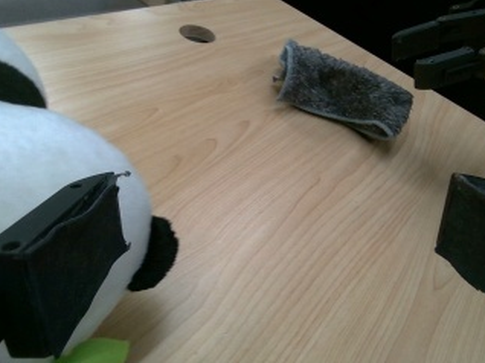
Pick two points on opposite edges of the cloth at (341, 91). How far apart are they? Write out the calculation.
Actual span ≈ 6.1 cm
Endpoints: (331, 119), (352, 65)
Span in the image = √((352 - 331)² + (119 - 65)²) = 58 px
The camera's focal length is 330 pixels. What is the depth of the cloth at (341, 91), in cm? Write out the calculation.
Depth = focal length × actual span / span in the image = 330 × 6.1 / 58 = 34.7 cm
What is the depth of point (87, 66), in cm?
33.5
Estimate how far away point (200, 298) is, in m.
0.21
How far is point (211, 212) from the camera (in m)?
0.25
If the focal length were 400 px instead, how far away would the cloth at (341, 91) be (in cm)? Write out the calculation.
Depth = focal length × actual span / span in the image = 400 × 6.1 / 58 = 42.1 cm
